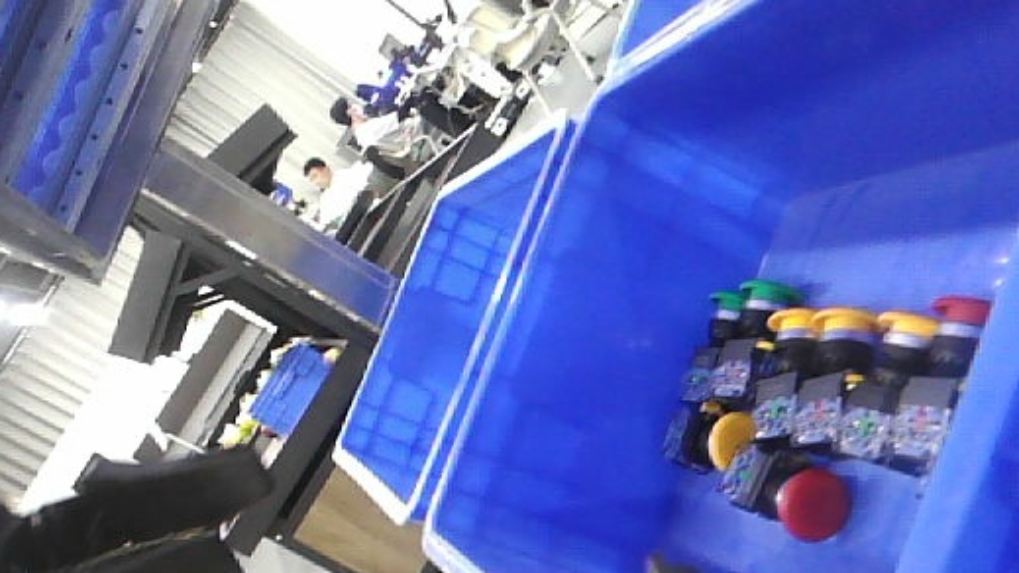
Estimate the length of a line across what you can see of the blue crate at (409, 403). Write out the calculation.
Real span ≈ 32.9 cm
Opposite edges: (373, 497), (509, 150)
Apparent span = √((509 − 373)² + (497 − 150)²) = 373 px
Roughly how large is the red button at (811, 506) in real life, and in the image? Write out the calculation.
Real span ≈ 3.8 cm
Opposite edges: (784, 525), (844, 485)
Apparent span = √((844 − 784)² + (525 − 485)²) = 72 px
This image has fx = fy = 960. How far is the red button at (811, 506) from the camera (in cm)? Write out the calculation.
Distance from the camera = focal length × real span ÷ apparent span = 960 × 3.8 ÷ 72 = 50.7 cm
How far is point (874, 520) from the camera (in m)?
0.483
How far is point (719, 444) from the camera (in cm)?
58.7
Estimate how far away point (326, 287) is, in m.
1.132
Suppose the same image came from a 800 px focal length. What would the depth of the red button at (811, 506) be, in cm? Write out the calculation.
Distance from the camera = focal length × real span ÷ apparent span = 800 × 3.8 ÷ 72 = 42.2 cm
